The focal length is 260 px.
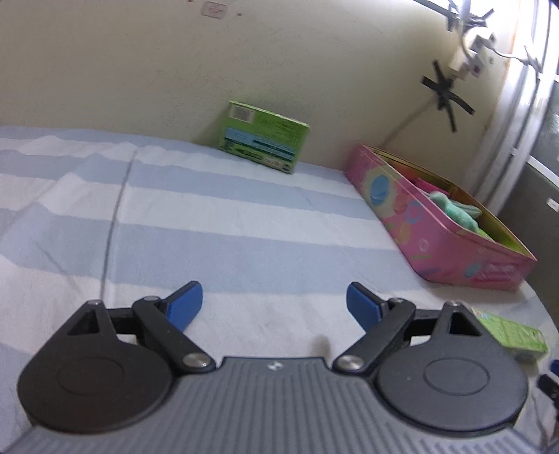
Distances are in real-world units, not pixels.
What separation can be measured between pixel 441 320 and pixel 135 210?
0.218 m

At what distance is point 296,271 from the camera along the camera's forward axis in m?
0.197

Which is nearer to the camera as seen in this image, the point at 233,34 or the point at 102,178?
the point at 102,178

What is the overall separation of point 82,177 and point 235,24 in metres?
0.285

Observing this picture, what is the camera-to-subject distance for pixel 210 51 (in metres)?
0.303

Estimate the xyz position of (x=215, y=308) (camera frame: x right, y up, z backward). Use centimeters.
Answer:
(-3.4, -4.9, -14.8)

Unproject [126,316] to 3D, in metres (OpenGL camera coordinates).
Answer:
(-0.055, -0.034, -0.084)

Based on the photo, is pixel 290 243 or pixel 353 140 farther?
pixel 353 140

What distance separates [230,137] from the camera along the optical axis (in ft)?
1.203

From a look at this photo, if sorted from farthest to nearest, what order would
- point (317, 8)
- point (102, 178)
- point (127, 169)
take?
point (317, 8) > point (127, 169) > point (102, 178)

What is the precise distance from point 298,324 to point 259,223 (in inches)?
4.24

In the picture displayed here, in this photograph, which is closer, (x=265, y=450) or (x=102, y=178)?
(x=265, y=450)

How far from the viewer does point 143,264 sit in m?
0.156

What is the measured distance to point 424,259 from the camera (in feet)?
0.785

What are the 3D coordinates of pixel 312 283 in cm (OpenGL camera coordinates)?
(3.0, -4.2, -19.2)

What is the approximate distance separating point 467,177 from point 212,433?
2.697 ft

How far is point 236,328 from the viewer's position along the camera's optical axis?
14.1 centimetres

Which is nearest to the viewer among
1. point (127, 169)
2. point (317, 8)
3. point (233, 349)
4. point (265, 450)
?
point (265, 450)

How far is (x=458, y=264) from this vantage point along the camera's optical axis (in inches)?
9.07

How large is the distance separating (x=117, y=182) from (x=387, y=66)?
0.459 meters

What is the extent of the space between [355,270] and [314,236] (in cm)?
5.1

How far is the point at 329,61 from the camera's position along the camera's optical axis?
1.152ft

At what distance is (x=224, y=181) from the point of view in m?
0.288
